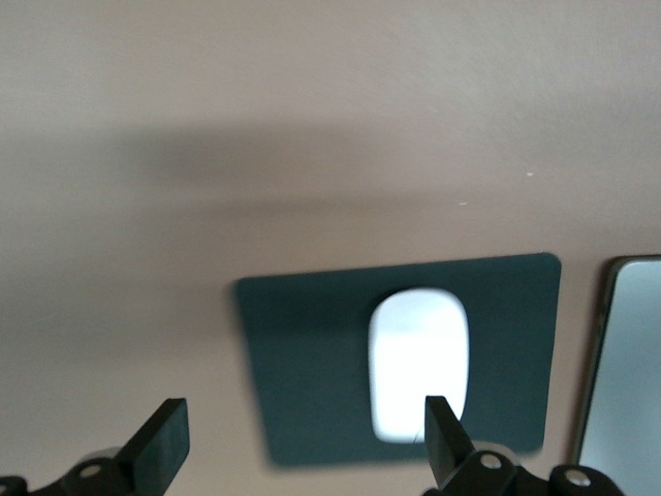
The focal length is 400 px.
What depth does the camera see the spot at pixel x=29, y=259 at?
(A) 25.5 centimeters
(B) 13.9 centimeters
(A)
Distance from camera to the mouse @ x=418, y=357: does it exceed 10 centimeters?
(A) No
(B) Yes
(B)
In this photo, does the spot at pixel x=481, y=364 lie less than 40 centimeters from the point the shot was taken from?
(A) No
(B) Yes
(B)
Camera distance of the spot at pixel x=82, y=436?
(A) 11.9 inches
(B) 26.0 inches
(A)
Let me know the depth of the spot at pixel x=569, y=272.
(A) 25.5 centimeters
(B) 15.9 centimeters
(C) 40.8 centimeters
(A)
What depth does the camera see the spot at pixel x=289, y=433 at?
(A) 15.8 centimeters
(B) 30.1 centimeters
(B)
